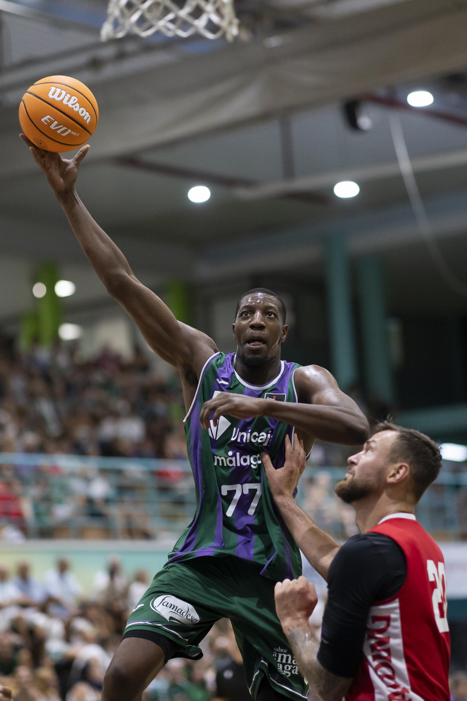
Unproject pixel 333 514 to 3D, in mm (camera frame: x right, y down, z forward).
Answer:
(1676, 2749, 16141)

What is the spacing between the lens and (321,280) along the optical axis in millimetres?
25719

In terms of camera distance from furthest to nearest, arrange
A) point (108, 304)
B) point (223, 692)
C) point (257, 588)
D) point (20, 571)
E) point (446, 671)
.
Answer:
point (108, 304) > point (20, 571) > point (223, 692) > point (257, 588) > point (446, 671)

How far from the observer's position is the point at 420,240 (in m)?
22.5

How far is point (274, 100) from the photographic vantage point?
38.0 ft

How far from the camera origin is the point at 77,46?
13.4 meters

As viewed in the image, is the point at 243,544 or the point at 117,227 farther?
the point at 117,227

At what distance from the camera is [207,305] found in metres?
25.1

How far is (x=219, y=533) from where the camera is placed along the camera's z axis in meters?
4.30

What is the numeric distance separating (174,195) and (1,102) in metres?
7.02

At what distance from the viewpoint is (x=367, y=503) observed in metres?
3.56

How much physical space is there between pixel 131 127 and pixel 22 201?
8825 millimetres

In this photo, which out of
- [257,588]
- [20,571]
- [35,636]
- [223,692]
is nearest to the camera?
[257,588]

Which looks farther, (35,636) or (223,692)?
(35,636)

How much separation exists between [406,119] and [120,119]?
7.07 m

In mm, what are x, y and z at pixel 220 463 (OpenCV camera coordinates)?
(-61, 516, 4379)

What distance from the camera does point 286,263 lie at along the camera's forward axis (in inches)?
938

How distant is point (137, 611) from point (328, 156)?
15860mm

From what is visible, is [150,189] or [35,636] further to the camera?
[150,189]

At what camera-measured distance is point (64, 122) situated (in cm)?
466

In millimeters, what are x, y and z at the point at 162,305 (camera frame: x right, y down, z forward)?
(-332, -208, 4469)

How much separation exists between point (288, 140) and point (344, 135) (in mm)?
1741

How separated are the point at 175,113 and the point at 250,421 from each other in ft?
27.8
